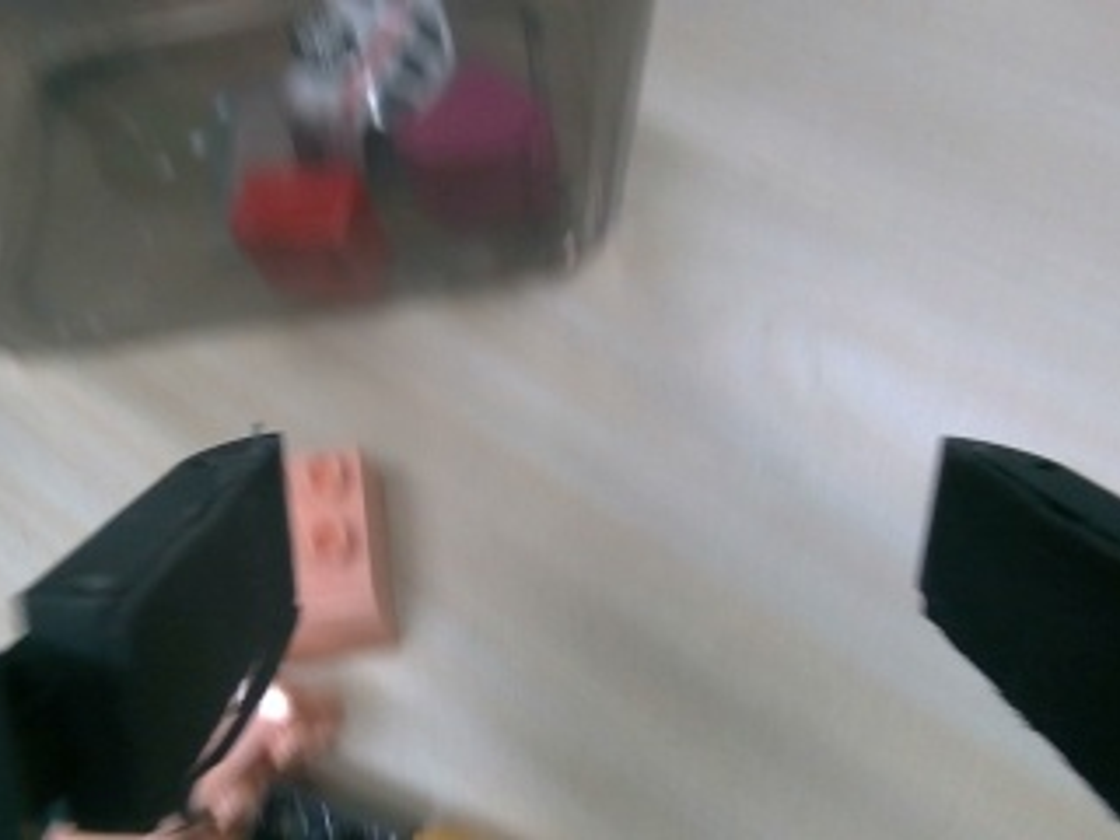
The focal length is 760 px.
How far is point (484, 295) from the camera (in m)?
0.220
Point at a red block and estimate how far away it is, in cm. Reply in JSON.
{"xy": [309, 229], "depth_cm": 18.8}
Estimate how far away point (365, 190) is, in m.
0.190
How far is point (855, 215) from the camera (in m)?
0.218
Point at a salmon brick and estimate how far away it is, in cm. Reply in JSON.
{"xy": [344, 547], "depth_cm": 17.4}
